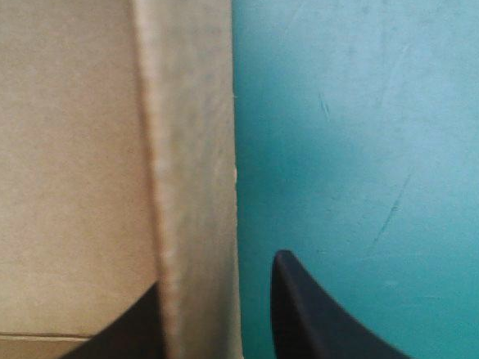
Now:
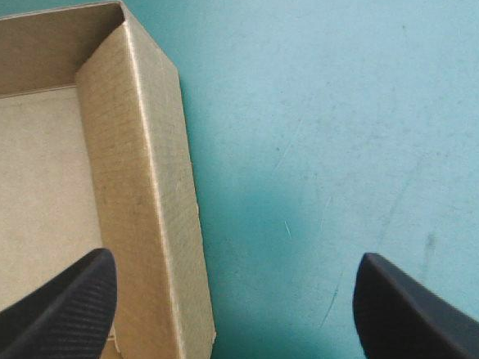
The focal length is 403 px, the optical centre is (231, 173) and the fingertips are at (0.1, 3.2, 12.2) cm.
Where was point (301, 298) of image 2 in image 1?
[340, 216]
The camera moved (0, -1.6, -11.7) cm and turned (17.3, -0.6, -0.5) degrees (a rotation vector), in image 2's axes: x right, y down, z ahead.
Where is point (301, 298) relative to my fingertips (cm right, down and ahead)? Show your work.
In image 1: (340, 216)
Lens distortion: small
Corrected for the turn = (340, 216) rotated by (-17.3, 0.6, 0.5) degrees = (353, 349)
Disparity in x = 353 - 301 = 52 px
Pixels from centre = 353 - 231 = 122 px
Depth = (focal length * move right - pixels from centre * move ahead) / disparity = (403 * 0 - 122 * (-11.7)) / 52 = (0 - (-1427.4)) / 52 = 1427.4 / 52 = 27.5 cm
Right of the camera = (x - centre x) * depth / focal length = (301 - 231) * 27.5 / 403 = 4.8 cm
Down from the camera = (y - centre y) * depth / focal length = (298 - 173) * 27.5 / 403 = 8.5 cm
From the fingertips = (right, down, depth) - fingertips = (4.8, 8.5, 27.5) - (0.1, 3.2, 12.2) = (4.7, 5.3, 15.3) cm
If I closed now, would that point be between the fingertips? no
